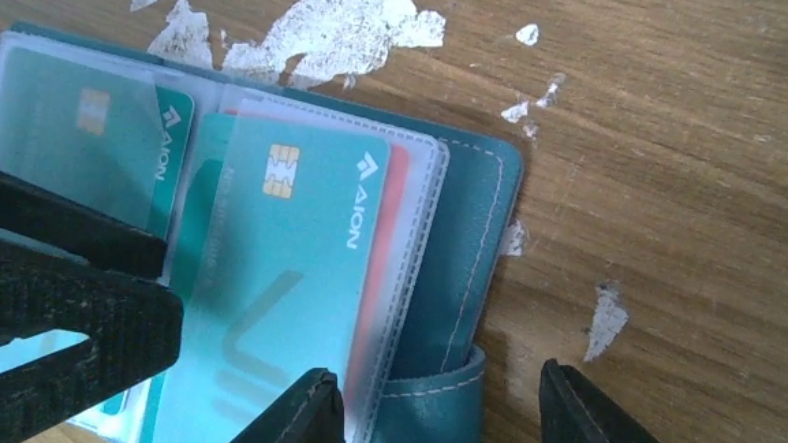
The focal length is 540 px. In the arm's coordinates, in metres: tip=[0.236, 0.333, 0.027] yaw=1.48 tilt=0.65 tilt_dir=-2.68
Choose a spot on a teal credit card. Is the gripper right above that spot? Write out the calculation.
Teal credit card: at (283, 197)
Going straight down, the gripper lands at: (442, 397)
Offset right in the picture ≈ -0.035 m
Offset up in the picture ≈ 0.038 m
Picture right, in the arm's axes = (cos(yaw), sin(yaw)) = (cos(1.48), sin(1.48)) = (0.091, 0.996)
Picture up, in the arm's axes = (-sin(yaw), cos(yaw)) = (-0.996, 0.091)
Move = offset right * picture right + offset up * picture up = -0.035 * (0.091, 0.996) + 0.038 * (-0.996, 0.091) = (-0.041, -0.031) m
New position = tip + move = (0.236, 0.333) + (-0.041, -0.031) = (0.195, 0.302) m
Distance to move = sqrt((-0.041)^2 + (-0.031)^2) = 0.051 m
Lined up (within 0.02 m)? 0.051 >= 0.02, so no
